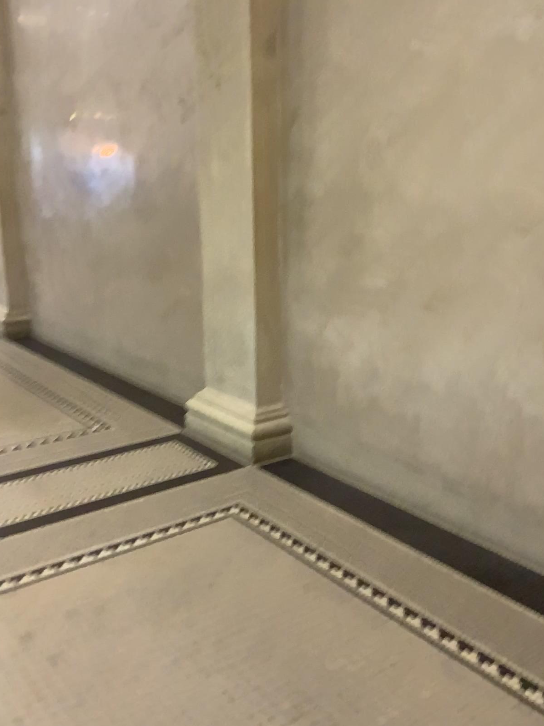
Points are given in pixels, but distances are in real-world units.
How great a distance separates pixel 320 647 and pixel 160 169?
3.35 metres

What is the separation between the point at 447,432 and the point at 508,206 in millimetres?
981

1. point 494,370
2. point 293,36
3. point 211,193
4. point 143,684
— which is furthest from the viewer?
point 211,193

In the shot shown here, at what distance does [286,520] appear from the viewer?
3320 millimetres

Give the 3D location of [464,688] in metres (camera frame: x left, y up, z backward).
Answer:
(-0.58, -0.99, -2.20)

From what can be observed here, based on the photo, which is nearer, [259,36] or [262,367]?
[259,36]

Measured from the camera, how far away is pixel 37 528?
326 cm

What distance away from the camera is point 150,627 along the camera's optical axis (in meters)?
2.52

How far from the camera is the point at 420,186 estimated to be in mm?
3028

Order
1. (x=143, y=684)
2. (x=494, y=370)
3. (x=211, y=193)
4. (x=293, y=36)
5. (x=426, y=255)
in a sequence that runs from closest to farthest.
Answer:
(x=143, y=684) < (x=494, y=370) < (x=426, y=255) < (x=293, y=36) < (x=211, y=193)

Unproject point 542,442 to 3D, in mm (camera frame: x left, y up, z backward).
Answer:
(-1019, -300, -2727)

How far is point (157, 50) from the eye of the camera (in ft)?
15.0

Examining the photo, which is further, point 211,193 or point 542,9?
point 211,193

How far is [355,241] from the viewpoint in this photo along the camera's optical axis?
11.2 feet

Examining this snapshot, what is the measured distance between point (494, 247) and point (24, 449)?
9.33ft

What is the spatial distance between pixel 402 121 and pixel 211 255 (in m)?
1.38

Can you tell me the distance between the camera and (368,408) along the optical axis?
3.49 m

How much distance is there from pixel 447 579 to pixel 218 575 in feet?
2.91

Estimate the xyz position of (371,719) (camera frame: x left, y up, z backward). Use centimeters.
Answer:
(-29, -102, -208)

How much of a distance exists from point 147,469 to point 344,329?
1314mm

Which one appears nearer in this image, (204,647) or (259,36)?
(204,647)

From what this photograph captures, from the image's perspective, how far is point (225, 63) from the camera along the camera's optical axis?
3.71 meters

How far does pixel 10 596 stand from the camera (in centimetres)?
273
